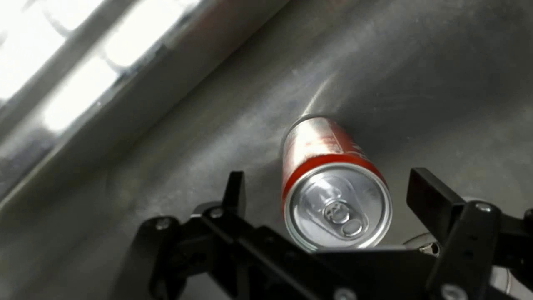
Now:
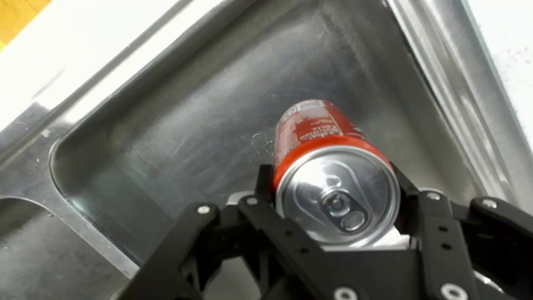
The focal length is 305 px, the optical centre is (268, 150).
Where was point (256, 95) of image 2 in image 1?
[344, 111]
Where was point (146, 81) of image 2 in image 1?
[162, 84]
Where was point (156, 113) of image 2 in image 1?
[185, 148]
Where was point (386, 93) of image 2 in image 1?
out of view
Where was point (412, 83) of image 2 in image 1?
out of view
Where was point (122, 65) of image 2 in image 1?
[105, 38]
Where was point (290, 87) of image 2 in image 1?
[402, 95]
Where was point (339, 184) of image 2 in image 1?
moved
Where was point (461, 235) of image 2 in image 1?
on the gripper
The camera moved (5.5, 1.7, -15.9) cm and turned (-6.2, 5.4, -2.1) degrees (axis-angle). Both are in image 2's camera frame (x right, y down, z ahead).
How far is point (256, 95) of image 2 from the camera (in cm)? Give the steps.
Match in image 1: (344, 111)
Lens distortion: small
With the camera's turn undone = (344, 111) rotated by (6.2, -5.4, 2.1) degrees = (317, 80)
Parallax in x = 317 - 256 = 61 px
Pixels from centre = 317 - 268 = 49 px
Depth = (focal length × move right - pixels from centre × move ahead) / parallax = (305 × 5.5 - 49 × (-15.9)) / 61 = (1677.5 - (-779.1)) / 61 = 2456.6 / 61 = 40.3 cm
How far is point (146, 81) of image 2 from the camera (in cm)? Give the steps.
Match in image 1: (162, 84)
Lens distortion: small
With the camera's turn undone = (162, 84) rotated by (6.2, -5.4, 2.1) degrees = (128, 40)
Parallax in y = 40 - 81 = -41 px
Pixels from centre = 40 - 150 = -110 px
Depth = (focal length × move down - pixels from centre × move ahead) / parallax = (305 × 1.7 - (-110) × (-15.9)) / (-41) = (518.5 - 1749) / (-41) = -1230.5 / (-41) = 30.0 cm
